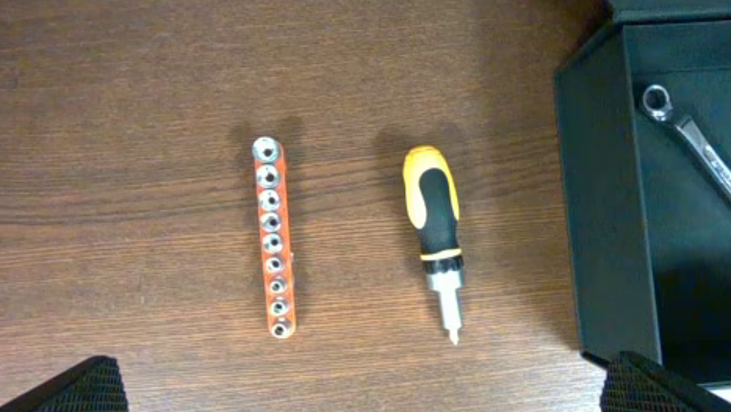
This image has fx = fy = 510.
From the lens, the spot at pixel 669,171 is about 32.4 cm away.
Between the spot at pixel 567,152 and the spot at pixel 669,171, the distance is 7.0 cm.
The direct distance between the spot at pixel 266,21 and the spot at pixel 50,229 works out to 19.1 cm.
